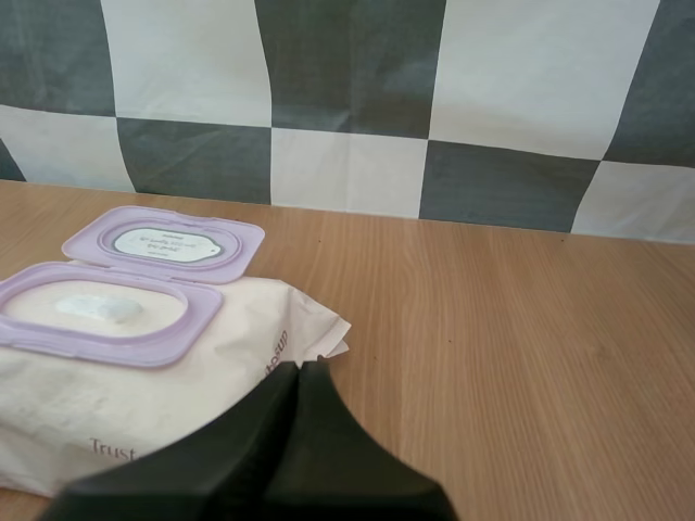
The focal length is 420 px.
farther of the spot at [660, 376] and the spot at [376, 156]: The spot at [376, 156]
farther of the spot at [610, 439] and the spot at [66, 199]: The spot at [66, 199]
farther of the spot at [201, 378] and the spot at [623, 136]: The spot at [623, 136]
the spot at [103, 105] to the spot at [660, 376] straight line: 523 millimeters
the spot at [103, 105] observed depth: 411 millimeters
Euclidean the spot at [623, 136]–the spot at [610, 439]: 258 millimeters
